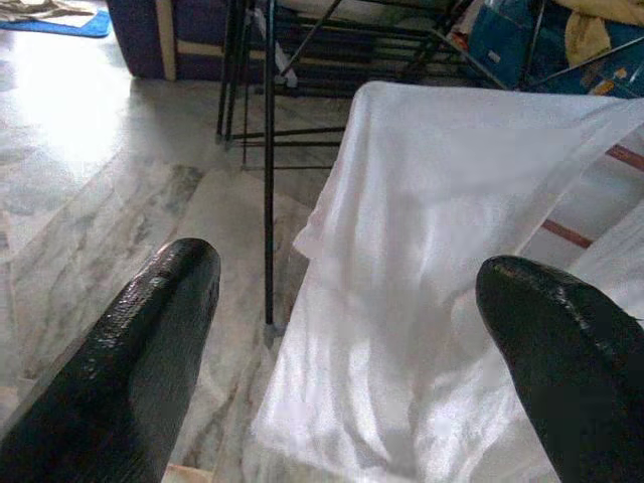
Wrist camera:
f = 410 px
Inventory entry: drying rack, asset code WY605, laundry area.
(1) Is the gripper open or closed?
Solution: The gripper is open.
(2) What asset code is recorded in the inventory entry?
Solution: WY605
(3) Is the spot at pixel x=606, y=237 farther from the camera than the cloth at x=432, y=253, or is it the other way around?
Solution: cloth at x=432, y=253
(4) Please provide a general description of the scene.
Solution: The photo shows an indoor area with a grey, veined, marble-like floor and a dark metal frame with thin legs and bars. White fabric hangs on the right, and blue items are visible in the background. Two dark gripper fingers extend into view from the lower left and lower right.
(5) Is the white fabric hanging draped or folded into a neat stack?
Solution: The white fabric is hanging draped.
